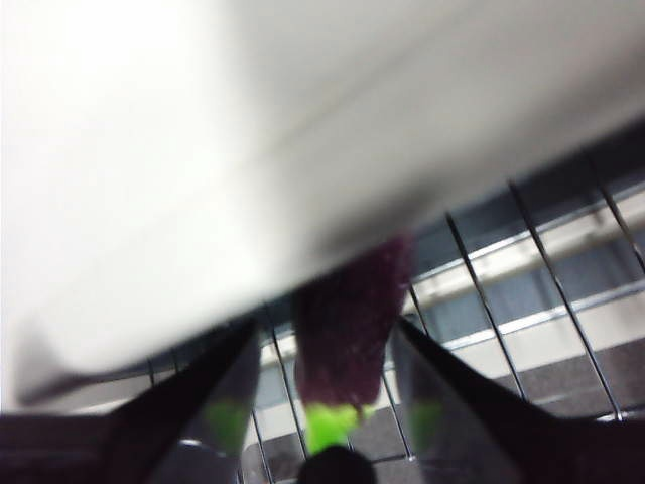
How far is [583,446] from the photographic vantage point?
0.055m

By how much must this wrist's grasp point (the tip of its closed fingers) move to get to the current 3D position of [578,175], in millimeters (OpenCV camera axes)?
(89, -49, 30)

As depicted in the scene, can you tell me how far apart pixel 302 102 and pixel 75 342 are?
0.193 feet

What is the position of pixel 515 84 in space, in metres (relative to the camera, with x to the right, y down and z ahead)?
(0.020, -0.017, 0.050)

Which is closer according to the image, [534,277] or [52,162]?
[52,162]

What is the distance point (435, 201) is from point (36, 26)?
0.213 ft

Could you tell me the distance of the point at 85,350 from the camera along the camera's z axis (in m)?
0.080

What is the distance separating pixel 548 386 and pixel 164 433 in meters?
0.190

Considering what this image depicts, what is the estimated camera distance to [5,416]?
59 millimetres

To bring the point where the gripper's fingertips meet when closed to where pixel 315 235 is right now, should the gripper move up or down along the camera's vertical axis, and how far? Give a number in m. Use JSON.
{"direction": "up", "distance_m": 0.027}

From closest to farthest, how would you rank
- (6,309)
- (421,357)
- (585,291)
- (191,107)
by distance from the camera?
(191,107) < (6,309) < (421,357) < (585,291)

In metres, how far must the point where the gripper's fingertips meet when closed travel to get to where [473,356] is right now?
0.105

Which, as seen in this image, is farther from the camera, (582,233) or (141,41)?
(582,233)

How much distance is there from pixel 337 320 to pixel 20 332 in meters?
0.070

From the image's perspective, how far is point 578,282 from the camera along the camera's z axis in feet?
0.604

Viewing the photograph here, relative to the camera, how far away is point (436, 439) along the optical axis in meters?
0.099

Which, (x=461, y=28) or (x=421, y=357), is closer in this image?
(x=461, y=28)

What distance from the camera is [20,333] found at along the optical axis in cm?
7.6

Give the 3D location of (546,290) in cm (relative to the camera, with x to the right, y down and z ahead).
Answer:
(9.0, 2.1, 19.0)

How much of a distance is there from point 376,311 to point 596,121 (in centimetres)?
6.7

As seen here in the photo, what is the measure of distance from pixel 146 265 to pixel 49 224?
1.3cm

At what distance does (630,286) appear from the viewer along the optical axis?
17.5 cm

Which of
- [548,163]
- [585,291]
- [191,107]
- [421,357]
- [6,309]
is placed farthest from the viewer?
[585,291]

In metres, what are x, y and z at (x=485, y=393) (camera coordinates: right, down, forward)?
(0.030, 0.030, 0.090)

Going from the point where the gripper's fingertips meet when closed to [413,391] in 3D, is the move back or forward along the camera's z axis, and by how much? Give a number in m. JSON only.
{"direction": "back", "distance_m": 0.022}

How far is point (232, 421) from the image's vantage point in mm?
104

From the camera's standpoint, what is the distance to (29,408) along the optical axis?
0.472 feet
